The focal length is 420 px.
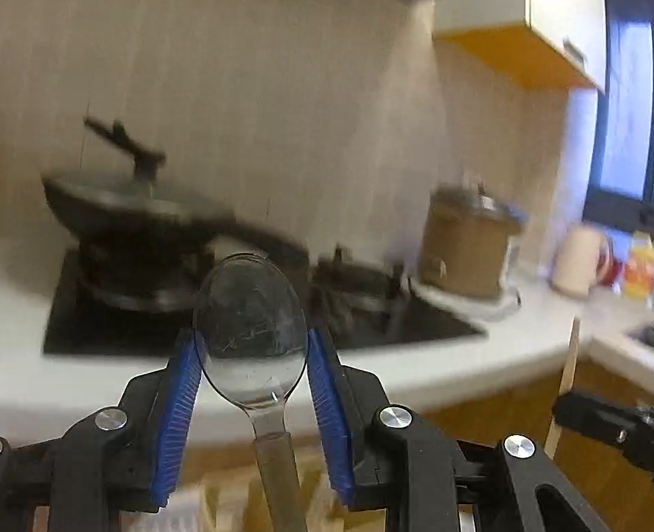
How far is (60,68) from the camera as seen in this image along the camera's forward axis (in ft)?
2.17

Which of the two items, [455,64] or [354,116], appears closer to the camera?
[354,116]

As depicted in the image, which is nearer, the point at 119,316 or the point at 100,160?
the point at 119,316

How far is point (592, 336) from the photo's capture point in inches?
34.75

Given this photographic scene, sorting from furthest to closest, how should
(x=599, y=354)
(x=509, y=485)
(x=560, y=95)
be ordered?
(x=560, y=95)
(x=599, y=354)
(x=509, y=485)

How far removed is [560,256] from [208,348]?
1490 millimetres

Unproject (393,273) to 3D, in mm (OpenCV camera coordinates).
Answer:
(144, 17, 887)

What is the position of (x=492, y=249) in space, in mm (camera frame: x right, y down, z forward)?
(401, -34, 948)

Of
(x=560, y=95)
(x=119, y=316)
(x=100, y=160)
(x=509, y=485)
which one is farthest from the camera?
(x=560, y=95)

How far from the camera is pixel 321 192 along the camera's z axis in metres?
1.06

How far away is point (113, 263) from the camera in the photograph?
0.59m

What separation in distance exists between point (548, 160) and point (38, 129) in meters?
1.56

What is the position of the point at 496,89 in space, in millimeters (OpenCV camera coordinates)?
(618, -594, 1286)

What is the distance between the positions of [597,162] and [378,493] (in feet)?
6.07

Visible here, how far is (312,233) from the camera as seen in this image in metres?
1.09

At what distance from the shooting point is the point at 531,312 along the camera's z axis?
98.8cm

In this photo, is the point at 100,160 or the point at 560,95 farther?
the point at 560,95

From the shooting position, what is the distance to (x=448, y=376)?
1.879ft

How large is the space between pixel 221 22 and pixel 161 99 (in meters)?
0.23

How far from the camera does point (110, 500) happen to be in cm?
6.1

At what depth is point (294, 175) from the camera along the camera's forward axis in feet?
3.31

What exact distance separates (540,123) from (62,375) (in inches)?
62.67

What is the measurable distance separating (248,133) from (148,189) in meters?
0.45
